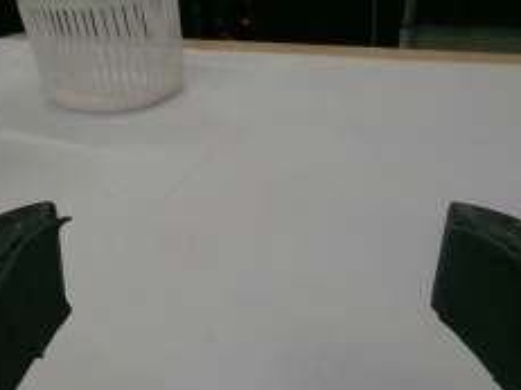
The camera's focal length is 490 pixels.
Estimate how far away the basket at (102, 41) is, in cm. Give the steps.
Actual size ≈ 11.7 cm
Edge pixels: (28, 36), (178, 21)
Size in pixels = √((178 − 28)² + (36 − 21)²) = 151 px
Distance = focal length × actual size / size in pixels = 490 × 11.7 / 151 = 38.0 cm
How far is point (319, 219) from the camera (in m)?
0.246
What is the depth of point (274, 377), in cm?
17.3
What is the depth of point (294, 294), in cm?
20.6
